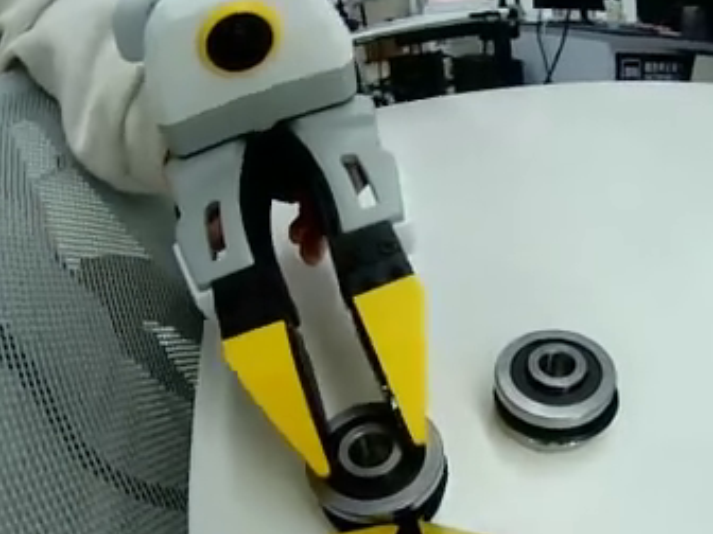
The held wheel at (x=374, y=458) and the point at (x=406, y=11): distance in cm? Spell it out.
Four hundred fifty-two centimetres

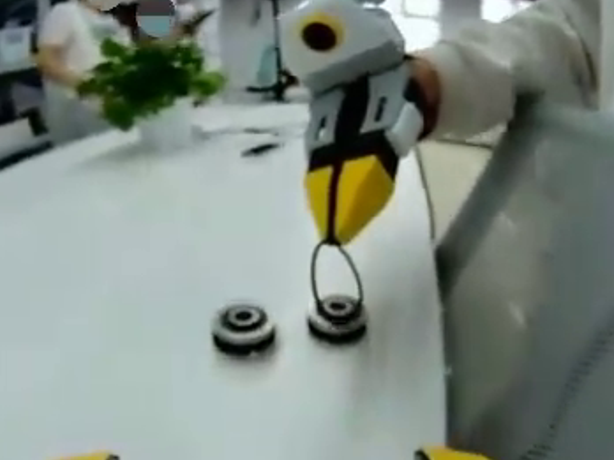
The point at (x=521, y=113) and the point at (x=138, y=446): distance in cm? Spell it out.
Forty-three centimetres

